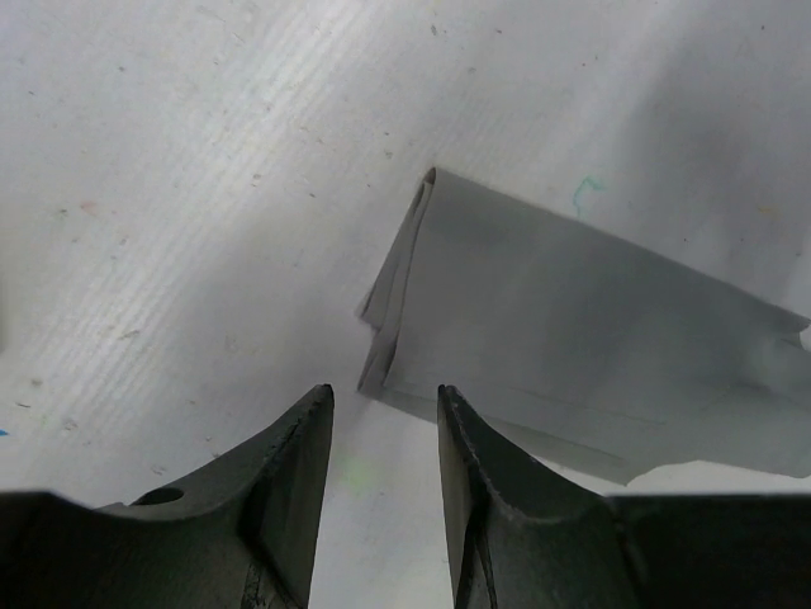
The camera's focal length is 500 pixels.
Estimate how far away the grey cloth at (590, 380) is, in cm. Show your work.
True span ≈ 9.5 cm
Opposite edges: (560, 461), (640, 248)
Span in pixels = √((640 − 560)² + (461 − 248)²) = 228 px
Depth = focal length × true span / span in pixels = 500 × 9.5 / 228 = 20.8 cm
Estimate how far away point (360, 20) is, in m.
0.16
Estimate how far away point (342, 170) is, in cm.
16.4
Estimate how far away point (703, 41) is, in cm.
19.6
